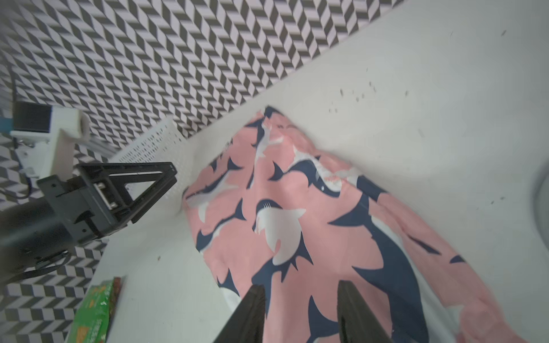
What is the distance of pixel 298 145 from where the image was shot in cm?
31.8

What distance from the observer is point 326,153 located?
296 millimetres

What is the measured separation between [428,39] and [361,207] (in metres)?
0.29

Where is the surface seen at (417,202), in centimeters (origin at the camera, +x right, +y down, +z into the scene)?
(15.4, 2.8, 21.4)

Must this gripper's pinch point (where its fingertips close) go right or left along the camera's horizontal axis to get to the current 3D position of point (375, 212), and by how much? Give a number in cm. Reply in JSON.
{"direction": "right", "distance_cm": 10.2}

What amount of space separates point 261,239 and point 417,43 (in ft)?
1.25

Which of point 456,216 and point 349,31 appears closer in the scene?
point 456,216

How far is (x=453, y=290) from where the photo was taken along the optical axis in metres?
0.16

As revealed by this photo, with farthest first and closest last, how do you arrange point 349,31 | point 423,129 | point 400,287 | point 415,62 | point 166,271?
point 349,31, point 166,271, point 415,62, point 423,129, point 400,287

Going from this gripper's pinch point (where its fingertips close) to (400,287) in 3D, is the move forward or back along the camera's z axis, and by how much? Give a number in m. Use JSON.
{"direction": "forward", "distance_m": 0.081}

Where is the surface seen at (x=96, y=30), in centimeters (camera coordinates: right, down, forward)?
(-40.5, -30.0, 42.6)

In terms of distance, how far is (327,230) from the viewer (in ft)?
0.77

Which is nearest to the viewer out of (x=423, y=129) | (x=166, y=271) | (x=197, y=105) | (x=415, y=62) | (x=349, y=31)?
(x=423, y=129)

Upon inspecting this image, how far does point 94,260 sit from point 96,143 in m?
0.36

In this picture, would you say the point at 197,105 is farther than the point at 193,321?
Yes

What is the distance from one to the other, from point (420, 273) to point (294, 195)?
16.1 cm

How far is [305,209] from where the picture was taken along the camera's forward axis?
0.862 feet

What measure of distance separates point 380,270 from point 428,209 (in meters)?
0.08

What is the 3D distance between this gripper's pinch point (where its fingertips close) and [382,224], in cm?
15.2

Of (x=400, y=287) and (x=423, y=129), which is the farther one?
(x=423, y=129)

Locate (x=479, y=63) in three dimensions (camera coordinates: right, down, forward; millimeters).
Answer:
(262, -136, 250)

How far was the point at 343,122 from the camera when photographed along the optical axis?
0.32 m

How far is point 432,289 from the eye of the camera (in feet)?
0.54

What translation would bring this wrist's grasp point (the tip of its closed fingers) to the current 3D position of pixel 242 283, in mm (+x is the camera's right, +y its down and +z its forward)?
(-53, 82, 158)

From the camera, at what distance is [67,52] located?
45.7cm

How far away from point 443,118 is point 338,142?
13.0cm

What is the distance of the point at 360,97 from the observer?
1.068 feet
